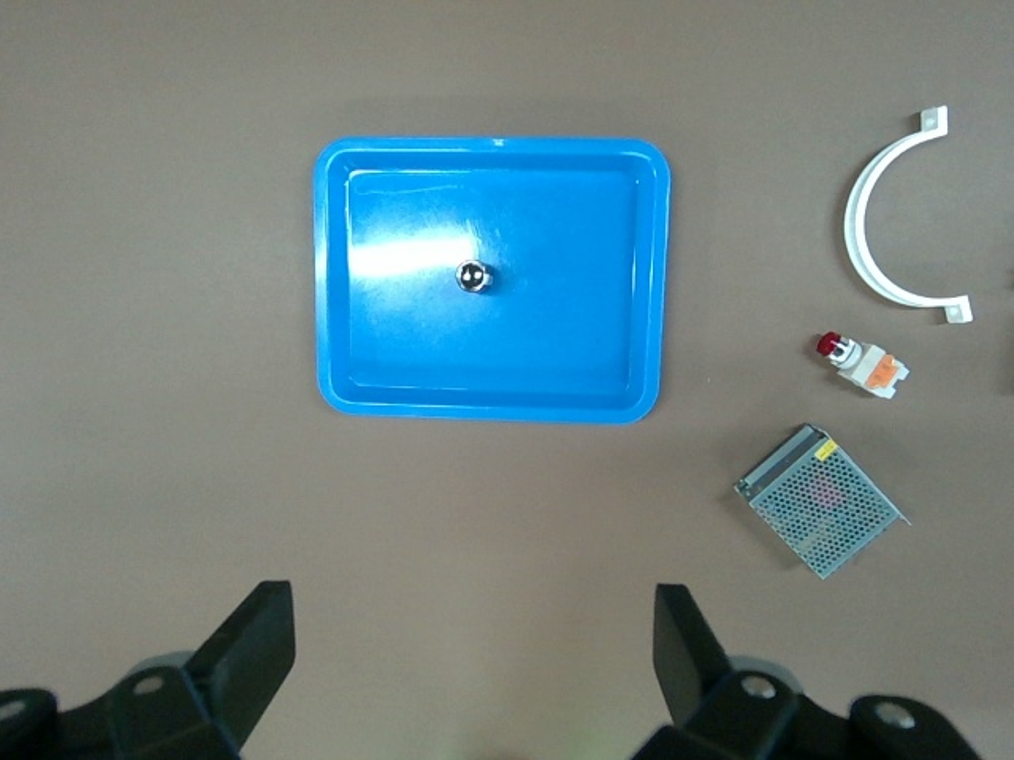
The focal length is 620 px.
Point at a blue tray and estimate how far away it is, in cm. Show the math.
Pixel: (396, 349)
Endpoints: (316, 281), (666, 281)
Size in pixels = 666 - 316 = 350 px
Real size ≈ 33.6 cm
Depth = focal length * real size / size in pixels = 620 * 33.6 / 350 = 59.5 cm
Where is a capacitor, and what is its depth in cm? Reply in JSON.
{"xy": [474, 277], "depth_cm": 56.4}
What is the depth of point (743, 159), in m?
0.583
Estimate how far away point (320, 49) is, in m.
0.589
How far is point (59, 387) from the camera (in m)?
0.652
